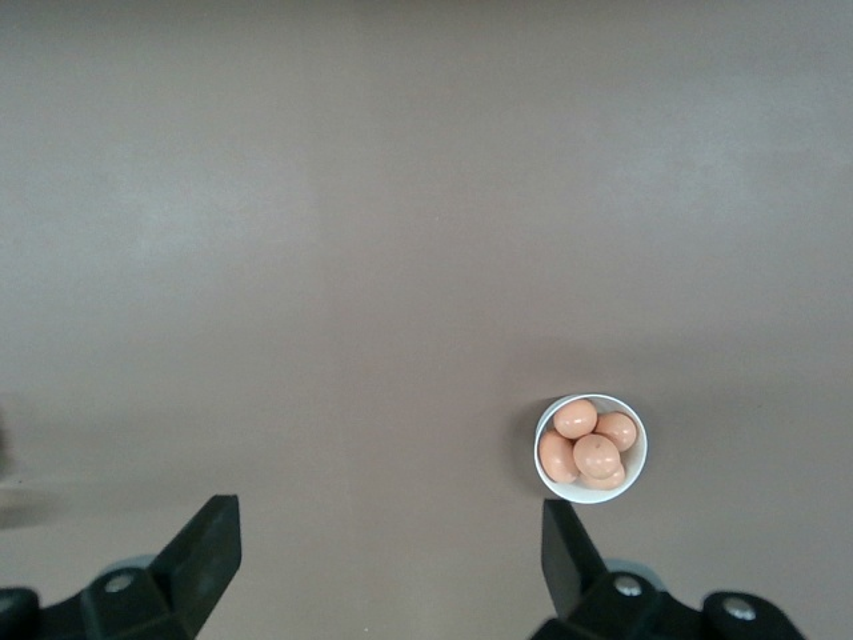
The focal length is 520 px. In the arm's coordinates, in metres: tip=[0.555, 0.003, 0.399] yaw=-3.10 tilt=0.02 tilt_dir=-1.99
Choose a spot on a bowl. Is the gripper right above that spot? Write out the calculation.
Bowl: pixel (573, 492)
Spot straight below the gripper: (413, 341)
Offset right in the image ~ 0.166 m
Offset up in the image ~ -0.159 m
Image right, in the arm's axes = (cos(yaw), sin(yaw)) = (cos(-3.10), sin(-3.10)) = (-0.999, -0.042)
Image up, in the arm's axes = (-sin(yaw), cos(yaw)) = (0.042, -0.999)
Move = offset right * image right + offset up * image up = 0.166 * (-0.999, -0.042) + (-0.159) * (0.042, -0.999) = (-0.173, 0.152) m
Goal = tip + move = (0.555, 0.003) + (-0.173, 0.152) = (0.382, 0.155) m
Distance to move = sqrt((-0.173)**2 + 0.152**2) = 0.230 m
Lined up (within 0.02 m)? 0.230 >= 0.02, so no
